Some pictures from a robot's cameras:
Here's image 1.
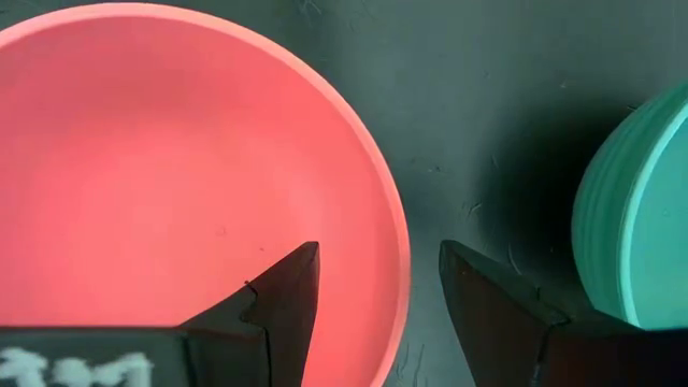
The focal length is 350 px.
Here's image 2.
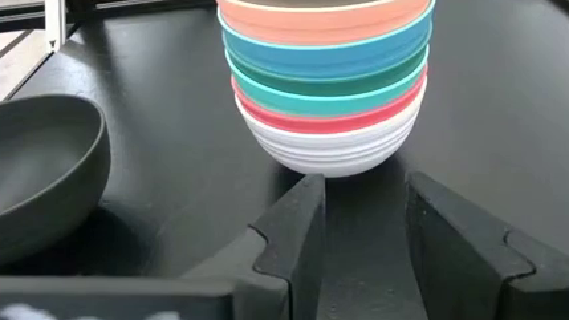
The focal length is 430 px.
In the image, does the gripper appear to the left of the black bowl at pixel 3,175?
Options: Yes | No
No
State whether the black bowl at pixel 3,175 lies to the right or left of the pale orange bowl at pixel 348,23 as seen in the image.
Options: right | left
left
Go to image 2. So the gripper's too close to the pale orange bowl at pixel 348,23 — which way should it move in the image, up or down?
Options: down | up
down
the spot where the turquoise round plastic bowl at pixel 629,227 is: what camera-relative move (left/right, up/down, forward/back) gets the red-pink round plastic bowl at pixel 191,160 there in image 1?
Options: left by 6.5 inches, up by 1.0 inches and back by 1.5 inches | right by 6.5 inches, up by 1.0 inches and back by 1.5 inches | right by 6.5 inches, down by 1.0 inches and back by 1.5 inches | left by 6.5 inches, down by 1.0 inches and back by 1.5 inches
right by 6.5 inches, down by 1.0 inches and back by 1.5 inches
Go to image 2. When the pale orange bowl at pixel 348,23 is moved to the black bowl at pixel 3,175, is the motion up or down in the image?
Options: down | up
down
